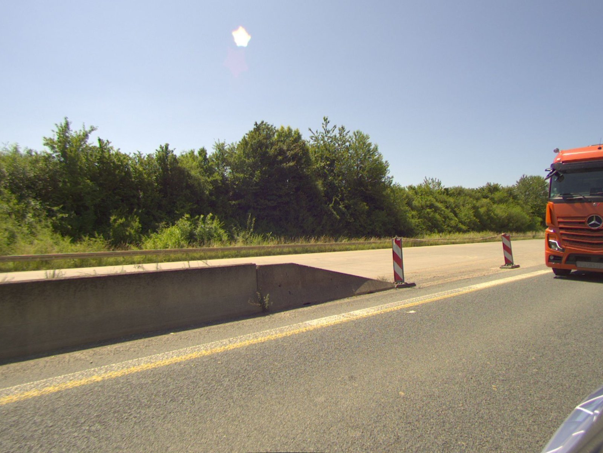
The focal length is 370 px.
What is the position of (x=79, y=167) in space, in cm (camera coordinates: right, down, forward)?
(-1585, -403, 2605)

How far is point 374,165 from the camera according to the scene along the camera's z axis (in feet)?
150

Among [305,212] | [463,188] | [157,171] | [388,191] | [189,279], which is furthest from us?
[463,188]

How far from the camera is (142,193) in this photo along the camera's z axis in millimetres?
28817

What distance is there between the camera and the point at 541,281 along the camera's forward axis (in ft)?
33.8

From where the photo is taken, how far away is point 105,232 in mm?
25321

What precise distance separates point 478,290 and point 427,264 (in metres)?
7.87

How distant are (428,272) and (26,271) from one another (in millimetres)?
18902

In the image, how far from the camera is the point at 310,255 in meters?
27.9

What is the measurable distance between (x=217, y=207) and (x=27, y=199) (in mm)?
14889

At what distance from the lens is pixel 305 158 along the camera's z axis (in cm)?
4091

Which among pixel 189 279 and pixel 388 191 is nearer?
pixel 189 279

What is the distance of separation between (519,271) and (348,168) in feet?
111

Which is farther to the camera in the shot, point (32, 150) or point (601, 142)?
point (32, 150)

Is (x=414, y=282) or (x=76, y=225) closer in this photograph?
(x=414, y=282)

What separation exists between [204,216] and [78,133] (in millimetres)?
11339

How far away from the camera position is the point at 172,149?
32.1 metres

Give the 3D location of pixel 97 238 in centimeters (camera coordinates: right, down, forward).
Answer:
(-1395, 75, 2504)

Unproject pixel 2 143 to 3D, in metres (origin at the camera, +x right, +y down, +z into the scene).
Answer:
(-21.59, -5.74, 26.11)

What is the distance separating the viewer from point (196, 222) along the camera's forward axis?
3128 centimetres

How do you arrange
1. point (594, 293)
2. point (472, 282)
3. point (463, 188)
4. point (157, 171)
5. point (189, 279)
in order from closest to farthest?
1. point (189, 279)
2. point (594, 293)
3. point (472, 282)
4. point (157, 171)
5. point (463, 188)

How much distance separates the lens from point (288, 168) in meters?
38.2

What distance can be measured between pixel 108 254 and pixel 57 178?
27.9ft
